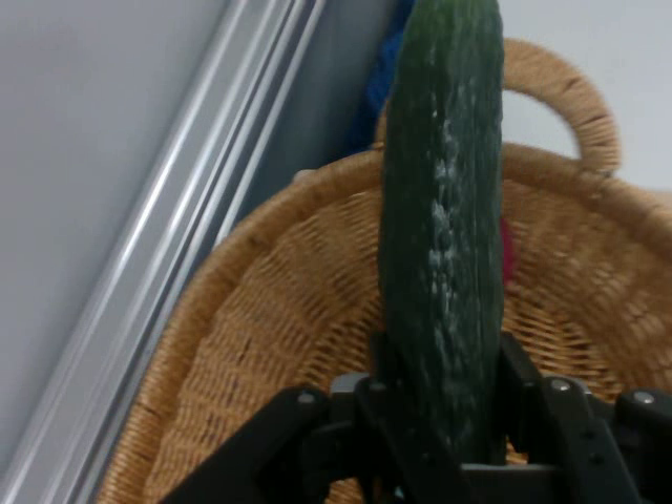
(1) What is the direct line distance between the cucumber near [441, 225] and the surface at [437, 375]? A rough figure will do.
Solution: Approx. 35 millimeters.
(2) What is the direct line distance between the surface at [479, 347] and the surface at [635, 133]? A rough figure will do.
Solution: Approx. 290 millimeters.
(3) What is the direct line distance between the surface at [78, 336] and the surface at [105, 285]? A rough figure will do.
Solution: Approx. 30 millimeters.
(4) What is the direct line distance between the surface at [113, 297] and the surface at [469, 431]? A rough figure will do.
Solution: Approx. 247 millimeters.
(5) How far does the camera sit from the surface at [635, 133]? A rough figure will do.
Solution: Approx. 386 millimeters.
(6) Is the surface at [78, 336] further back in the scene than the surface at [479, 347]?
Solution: Yes.
